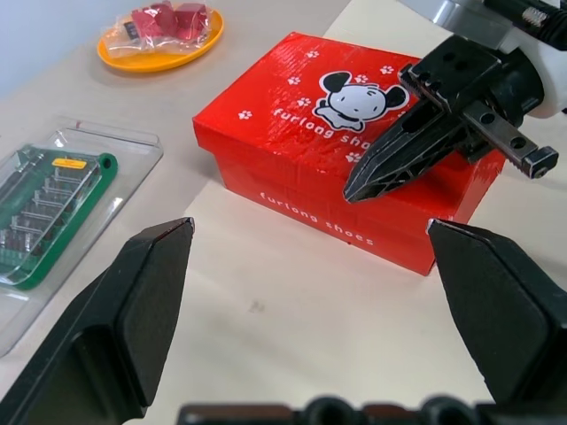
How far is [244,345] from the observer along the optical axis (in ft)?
0.782

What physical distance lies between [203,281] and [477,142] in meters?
0.210

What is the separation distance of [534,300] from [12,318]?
341mm

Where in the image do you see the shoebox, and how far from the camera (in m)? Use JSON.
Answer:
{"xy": [301, 146], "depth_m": 0.245}

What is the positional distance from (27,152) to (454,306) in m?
0.416

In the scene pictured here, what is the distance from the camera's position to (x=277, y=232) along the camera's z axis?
0.294 meters

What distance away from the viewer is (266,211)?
310mm

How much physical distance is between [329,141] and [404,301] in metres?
0.124

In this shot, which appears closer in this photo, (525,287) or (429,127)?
(525,287)

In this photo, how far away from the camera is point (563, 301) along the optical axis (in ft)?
0.202

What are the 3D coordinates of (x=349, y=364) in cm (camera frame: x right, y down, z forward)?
(4.3, 9.7, 22.4)

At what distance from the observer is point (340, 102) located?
267 millimetres

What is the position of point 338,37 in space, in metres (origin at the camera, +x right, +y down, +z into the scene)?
(0.078, -0.246, 0.484)

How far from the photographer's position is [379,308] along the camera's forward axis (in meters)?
0.244

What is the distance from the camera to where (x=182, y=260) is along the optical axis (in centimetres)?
9.5

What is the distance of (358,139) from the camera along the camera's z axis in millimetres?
240

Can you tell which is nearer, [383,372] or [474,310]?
[474,310]

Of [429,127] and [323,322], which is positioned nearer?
[429,127]
